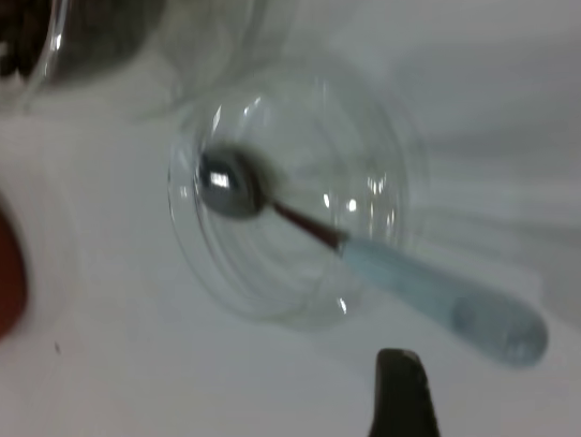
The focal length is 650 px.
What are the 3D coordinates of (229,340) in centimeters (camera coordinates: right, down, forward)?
(-2.5, 5.0, 26.4)

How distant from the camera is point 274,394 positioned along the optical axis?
0.25m

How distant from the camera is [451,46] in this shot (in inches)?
7.04

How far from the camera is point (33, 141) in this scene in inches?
12.97

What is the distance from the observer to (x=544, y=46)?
16.4cm

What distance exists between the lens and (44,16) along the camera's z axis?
20.5 centimetres

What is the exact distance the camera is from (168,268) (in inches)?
11.05

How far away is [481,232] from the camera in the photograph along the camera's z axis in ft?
0.60

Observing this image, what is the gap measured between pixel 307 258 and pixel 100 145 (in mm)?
122

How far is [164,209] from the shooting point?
0.901 ft

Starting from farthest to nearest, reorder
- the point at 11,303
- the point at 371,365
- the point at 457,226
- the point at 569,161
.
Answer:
1. the point at 11,303
2. the point at 371,365
3. the point at 457,226
4. the point at 569,161

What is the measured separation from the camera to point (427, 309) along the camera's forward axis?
0.20m

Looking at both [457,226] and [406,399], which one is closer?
[406,399]

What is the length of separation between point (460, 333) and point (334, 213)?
0.06 metres

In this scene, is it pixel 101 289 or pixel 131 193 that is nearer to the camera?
pixel 131 193

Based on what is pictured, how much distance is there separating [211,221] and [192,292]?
1.41 inches

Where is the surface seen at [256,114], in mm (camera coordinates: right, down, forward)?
(-12, -37, 230)

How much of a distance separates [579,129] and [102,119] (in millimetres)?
201

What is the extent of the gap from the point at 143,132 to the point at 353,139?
0.348ft

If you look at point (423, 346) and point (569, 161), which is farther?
point (423, 346)

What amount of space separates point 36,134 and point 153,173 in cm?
9.0

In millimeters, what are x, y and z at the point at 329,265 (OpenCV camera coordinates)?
(13, 16, 223)

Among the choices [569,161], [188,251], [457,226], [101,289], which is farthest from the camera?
[101,289]
